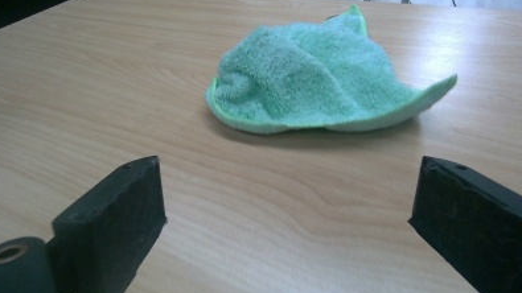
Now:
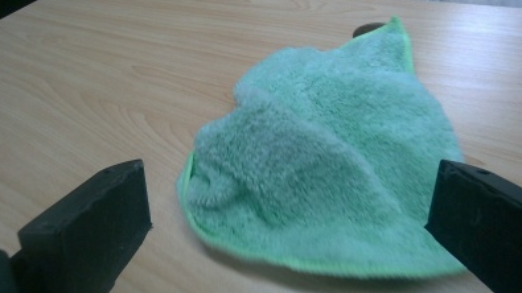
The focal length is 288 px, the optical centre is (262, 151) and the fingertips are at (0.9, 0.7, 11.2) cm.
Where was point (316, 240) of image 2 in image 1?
[302, 122]
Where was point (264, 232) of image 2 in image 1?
[268, 118]
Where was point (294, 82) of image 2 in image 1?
[284, 34]
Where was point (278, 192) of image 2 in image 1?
[277, 87]
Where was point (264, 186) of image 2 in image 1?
[269, 81]
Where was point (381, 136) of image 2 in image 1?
[343, 64]
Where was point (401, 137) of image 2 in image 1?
[356, 62]
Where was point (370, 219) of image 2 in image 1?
[338, 111]
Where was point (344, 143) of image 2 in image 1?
[319, 61]
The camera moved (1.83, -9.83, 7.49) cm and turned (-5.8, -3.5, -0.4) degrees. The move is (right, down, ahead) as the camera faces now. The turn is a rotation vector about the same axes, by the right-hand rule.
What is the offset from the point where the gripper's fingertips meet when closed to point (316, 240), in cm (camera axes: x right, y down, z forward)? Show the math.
Match in image 1: (302, 122)
Lens distortion: small
Without the rotation = (302, 122) rotated by (5.8, 3.5, 0.4) degrees = (321, 92)
Shift in y = 92 − 240 = -148 px
Pixels from centre = 92 − 151 = -59 px
Depth = (focal length × move down − pixels from centre × move ahead) / shift = (288 × (-9.83) − (-59) × 7.49) / (-148) = (-2831.04 − (-441.91)) / (-148) = -2389.13 / (-148) = 16.1 cm
Right of the camera = (x − centre x) × depth / focal length = (316 − 262) × 16.1 / 288 = 3.0 cm
Down from the camera = (y − centre y) × depth / focal length = (240 − 151) × 16.1 / 288 = 5.0 cm
From the fingertips = (right, down, depth) − fingertips = (3.0, 5.0, 16.1) − (0.9, 0.7, 11.2) = (2.1, 4.3, 4.9) cm
Between the fingers? no
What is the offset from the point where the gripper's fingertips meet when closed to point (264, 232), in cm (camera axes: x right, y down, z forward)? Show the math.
Match in image 1: (268, 118)
Lens distortion: small
Without the rotation = (268, 118) rotated by (5.8, 3.5, 0.4) degrees = (286, 88)
Shift in y = 88 − 232 = -144 px
Pixels from centre = 88 − 151 = -63 px
Depth = (focal length × move down − pixels from centre × move ahead) / shift = (288 × (-9.83) − (-63) × 7.49) / (-144) = (-2831.04 − (-471.87)) / (-144) = -2359.17 / (-144) = 16.4 cm
Right of the camera = (x − centre x) × depth / focal length = (264 − 262) × 16.4 / 288 = 0.1 cm
Down from the camera = (y − centre y) × depth / focal length = (232 − 151) × 16.4 / 288 = 4.6 cm
From the fingertips = (right, down, depth) − fingertips = (0.1, 4.6, 16.4) − (0.9, 0.7, 11.2) = (-0.8, 3.9, 5.2) cm
Between the fingers? no
